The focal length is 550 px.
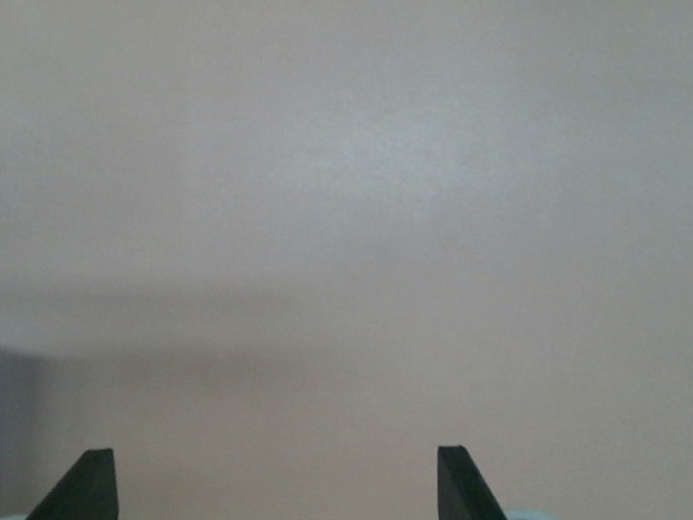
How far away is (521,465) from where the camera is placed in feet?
2.384

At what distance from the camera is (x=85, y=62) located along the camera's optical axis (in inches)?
25.00

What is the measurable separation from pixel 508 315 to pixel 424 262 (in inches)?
5.09

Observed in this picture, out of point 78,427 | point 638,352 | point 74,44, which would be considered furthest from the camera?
point 638,352

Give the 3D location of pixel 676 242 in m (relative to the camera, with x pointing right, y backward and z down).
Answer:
(0.417, -0.711, -0.022)

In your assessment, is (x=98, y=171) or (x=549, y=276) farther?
(x=549, y=276)

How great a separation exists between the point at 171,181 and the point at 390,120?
27.8cm

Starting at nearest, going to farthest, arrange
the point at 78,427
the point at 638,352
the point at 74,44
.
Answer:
the point at 74,44, the point at 78,427, the point at 638,352

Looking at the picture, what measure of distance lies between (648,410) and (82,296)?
74.1cm

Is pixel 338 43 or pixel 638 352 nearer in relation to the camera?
pixel 338 43

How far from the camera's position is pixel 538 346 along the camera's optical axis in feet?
2.338

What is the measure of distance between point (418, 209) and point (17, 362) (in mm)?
540

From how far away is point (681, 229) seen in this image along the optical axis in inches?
27.94

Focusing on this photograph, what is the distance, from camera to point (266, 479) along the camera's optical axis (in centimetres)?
70.4

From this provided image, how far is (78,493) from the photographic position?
12.2cm

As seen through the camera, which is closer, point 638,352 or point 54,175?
point 54,175

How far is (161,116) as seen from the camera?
64.8cm

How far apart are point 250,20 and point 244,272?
0.304m

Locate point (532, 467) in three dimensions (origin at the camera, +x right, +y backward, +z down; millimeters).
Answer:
(243, -728, 271)

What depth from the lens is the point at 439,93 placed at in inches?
26.39

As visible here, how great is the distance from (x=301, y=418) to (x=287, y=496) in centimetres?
10.7

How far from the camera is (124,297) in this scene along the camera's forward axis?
66.7 cm

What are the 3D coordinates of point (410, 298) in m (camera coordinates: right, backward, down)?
(0.079, -0.694, 0.049)
